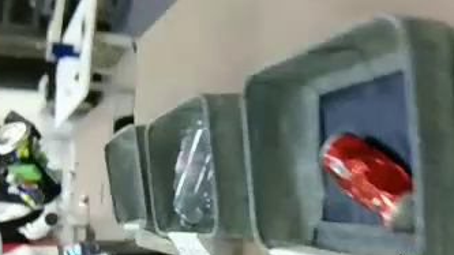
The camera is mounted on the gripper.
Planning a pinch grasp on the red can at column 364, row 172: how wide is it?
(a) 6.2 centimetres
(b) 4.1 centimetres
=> a
